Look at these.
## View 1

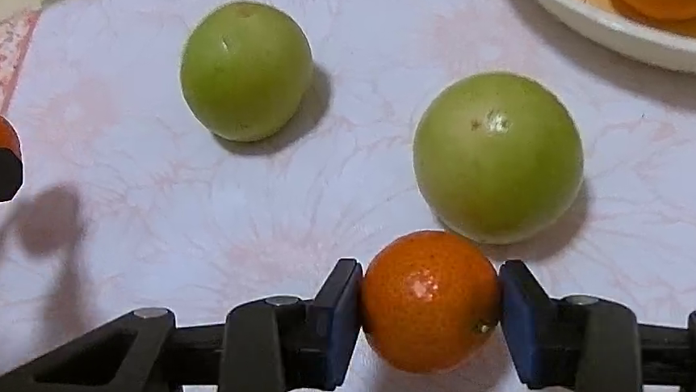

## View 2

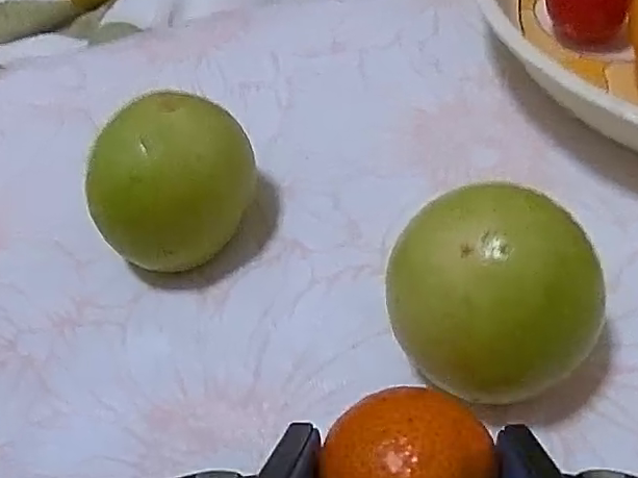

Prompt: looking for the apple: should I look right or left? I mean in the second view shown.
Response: right

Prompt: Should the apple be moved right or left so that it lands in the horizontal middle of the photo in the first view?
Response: left

